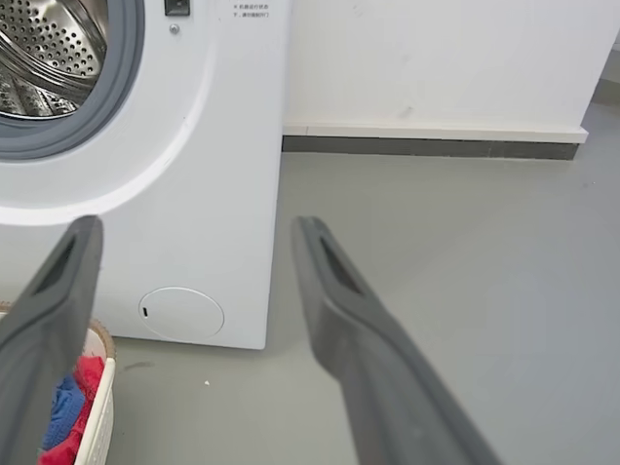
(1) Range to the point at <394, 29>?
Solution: 0.989 m
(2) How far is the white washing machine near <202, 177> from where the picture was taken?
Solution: 0.488 m
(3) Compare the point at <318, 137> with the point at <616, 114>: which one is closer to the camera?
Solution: The point at <318, 137>
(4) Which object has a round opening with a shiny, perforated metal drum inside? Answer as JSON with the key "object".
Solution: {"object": "washing machine"}
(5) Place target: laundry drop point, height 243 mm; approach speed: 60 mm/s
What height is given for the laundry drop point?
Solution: The height given for the laundry drop point is 243 mm.
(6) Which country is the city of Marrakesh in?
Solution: Marrakesh is in Morocco.
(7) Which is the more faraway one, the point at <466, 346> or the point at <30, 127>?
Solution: The point at <466, 346>
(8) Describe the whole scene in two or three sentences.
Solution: A white washing machine stands on a plain grey floor beside a white wall with a dark strip along its base. A light-coloured basket holding red and blue fabric sits in the lower left corner. Two grey gripper fingers reach into the view from the bottom.
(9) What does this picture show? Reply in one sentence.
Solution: A two-fingered gripper is held in front of a white front-loading machine with a metal drum, with a basket of red and blue cloth at the lower left.
